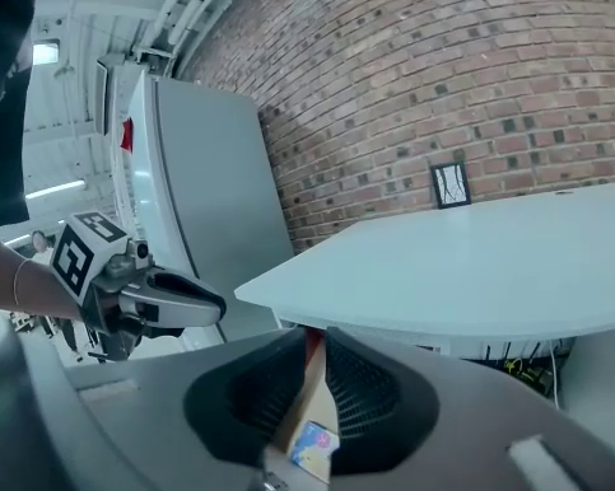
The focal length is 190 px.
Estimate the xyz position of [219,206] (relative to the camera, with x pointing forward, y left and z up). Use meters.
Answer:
(0.696, 0.339, 0.147)

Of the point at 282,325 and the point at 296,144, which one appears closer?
the point at 282,325

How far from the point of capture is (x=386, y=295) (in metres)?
0.209

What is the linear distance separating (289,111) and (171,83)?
0.542 m

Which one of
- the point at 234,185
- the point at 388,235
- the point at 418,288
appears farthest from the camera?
the point at 234,185

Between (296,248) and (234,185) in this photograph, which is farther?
(296,248)

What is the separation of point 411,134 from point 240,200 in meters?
0.715

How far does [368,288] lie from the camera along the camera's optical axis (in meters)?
0.242

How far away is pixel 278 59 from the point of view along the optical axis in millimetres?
746

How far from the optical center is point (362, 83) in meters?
0.592

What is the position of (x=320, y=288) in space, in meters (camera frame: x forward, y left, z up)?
(0.284, -0.019, -0.064)

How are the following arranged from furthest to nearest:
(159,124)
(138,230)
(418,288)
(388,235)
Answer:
(138,230), (159,124), (388,235), (418,288)

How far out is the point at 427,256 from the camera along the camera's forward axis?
0.907 ft

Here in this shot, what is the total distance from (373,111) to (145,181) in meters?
0.889

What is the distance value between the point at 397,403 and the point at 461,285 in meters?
0.186

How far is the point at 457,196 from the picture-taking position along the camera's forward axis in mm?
526

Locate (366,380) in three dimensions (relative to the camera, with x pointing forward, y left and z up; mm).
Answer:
(73, -25, -60)

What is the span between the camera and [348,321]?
197 mm

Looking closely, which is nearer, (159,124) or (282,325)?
(282,325)

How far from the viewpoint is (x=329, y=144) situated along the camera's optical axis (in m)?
0.765

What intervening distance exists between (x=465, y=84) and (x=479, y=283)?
2.285 feet

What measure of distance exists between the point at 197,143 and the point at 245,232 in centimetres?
40.1

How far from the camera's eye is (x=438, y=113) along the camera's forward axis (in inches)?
19.21
